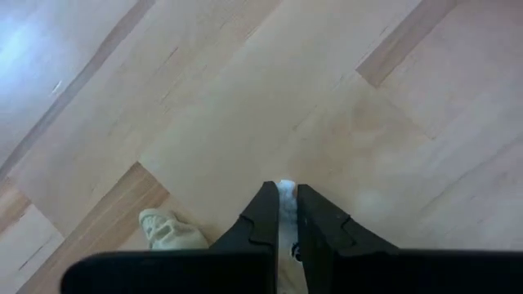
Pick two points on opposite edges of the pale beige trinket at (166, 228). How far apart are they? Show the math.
Real size ≈ 2.3 cm
Opposite edges: (143, 229), (199, 227)
Size in the image = √((199 - 143)² + (229 - 227)²) = 56 px
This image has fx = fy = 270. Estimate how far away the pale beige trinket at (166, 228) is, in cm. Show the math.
Depth = focal length · real size / size in the image = 270 · 2.3 / 56 = 11.1 cm
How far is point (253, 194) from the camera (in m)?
0.117
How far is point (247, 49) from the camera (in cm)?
11.7
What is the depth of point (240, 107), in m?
0.117
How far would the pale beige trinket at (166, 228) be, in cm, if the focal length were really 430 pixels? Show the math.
Depth = focal length · real size / size in the image = 430 · 2.3 / 56 = 17.7 cm
